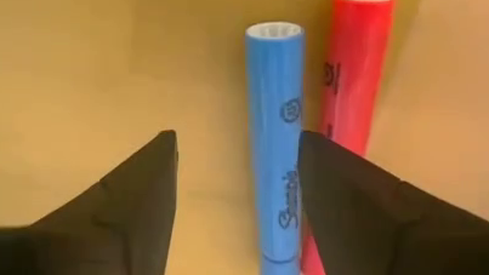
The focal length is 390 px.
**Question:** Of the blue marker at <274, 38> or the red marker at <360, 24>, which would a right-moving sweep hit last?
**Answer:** the red marker

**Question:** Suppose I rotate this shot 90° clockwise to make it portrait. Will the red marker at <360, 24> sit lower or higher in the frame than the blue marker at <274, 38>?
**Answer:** lower

